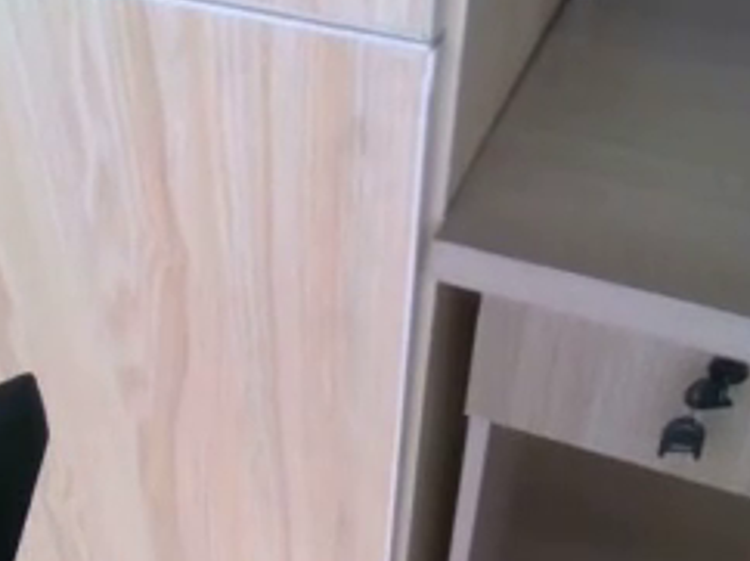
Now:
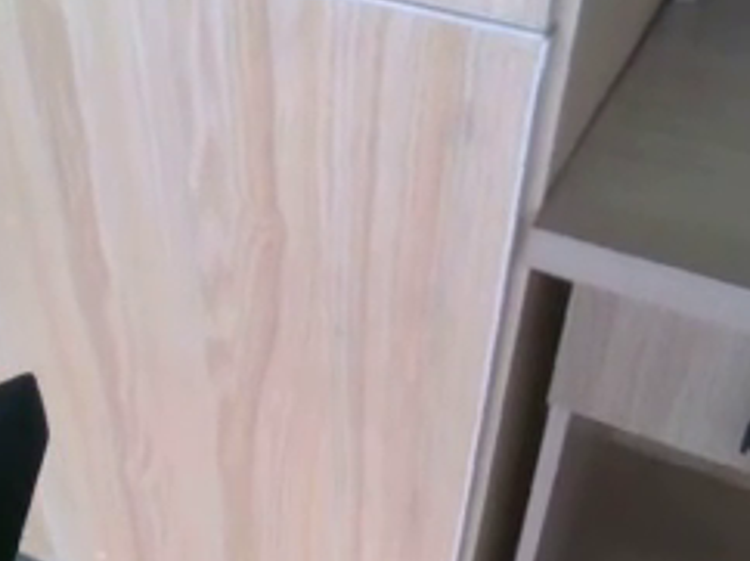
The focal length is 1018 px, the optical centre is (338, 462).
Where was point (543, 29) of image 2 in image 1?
[429, 39]
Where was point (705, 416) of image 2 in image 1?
[622, 421]
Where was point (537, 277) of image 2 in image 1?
[445, 290]
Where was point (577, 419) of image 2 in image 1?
[497, 429]
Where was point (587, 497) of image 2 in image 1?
[522, 496]
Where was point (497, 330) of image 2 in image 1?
[408, 344]
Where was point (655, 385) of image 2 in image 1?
[570, 392]
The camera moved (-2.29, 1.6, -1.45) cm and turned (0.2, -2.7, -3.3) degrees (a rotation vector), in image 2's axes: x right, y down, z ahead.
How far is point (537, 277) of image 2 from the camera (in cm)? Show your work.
Match in image 1: (445, 290)
Lens distortion: small
With the camera's turn undone = (445, 290) rotated by (-0.2, 2.7, 3.3) degrees = (503, 300)
Disparity in x = 503 − 537 = -34 px
Pixels from centre = 503 − 338 = 165 px
Depth = (focal length × move right − pixels from centre × move ahead) / disparity = (1018 × (-2.29) − 165 × (-1.45)) / (-34) = (-2331.22 − (-239.25)) / (-34) = -2091.97 / (-34) = 61.5 cm
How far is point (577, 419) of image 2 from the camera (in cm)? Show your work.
Match in image 1: (497, 429)
Lens distortion: small
With the camera's turn undone = (497, 429) rotated by (-0.2, 2.7, 3.3) degrees = (548, 443)
Disparity in x = 548 − 577 = -29 px
Pixels from centre = 548 − 338 = 210 px
Depth = (focal length × move right − pixels from centre × move ahead) / disparity = (1018 × (-2.29) − 210 × (-1.45)) / (-29) = (-2331.22 − (-304.5)) / (-29) = -2026.72 / (-29) = 69.9 cm
